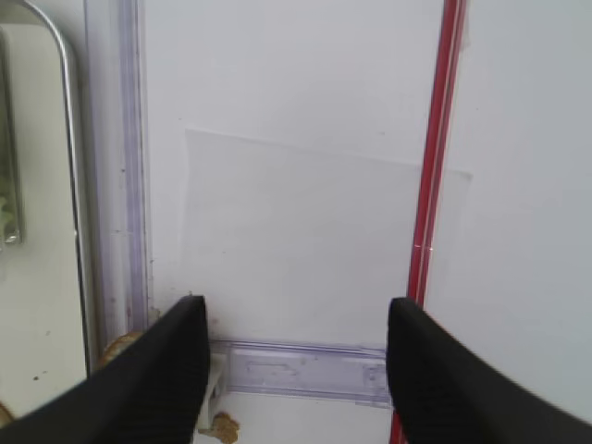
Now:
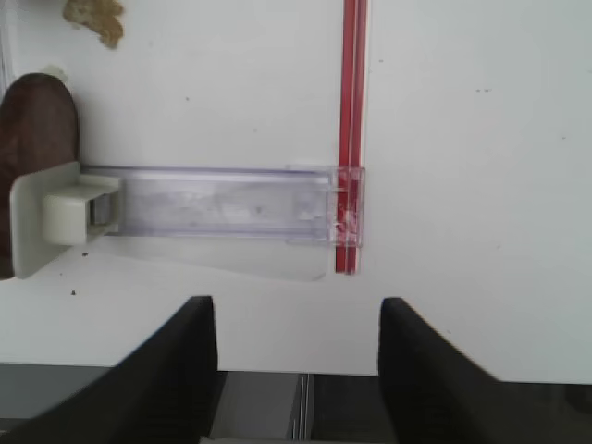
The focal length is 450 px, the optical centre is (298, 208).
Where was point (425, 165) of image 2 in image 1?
out of view
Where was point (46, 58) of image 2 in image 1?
out of view
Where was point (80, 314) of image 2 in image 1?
out of view
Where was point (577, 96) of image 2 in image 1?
out of view
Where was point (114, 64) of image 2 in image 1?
out of view
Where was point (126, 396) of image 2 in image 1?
on the gripper
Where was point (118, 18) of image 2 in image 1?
[237, 432]
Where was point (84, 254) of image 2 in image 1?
out of view
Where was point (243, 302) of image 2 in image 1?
out of view
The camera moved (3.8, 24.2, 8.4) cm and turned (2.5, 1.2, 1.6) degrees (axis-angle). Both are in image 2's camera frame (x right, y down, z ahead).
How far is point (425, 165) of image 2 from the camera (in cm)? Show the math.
Match in image 1: out of view, so can't triangulate
Estimated depth ≈ 21.2 cm
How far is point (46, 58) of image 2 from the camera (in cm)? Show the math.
Match in image 1: out of view, so can't triangulate
Estimated depth ≈ 20.6 cm
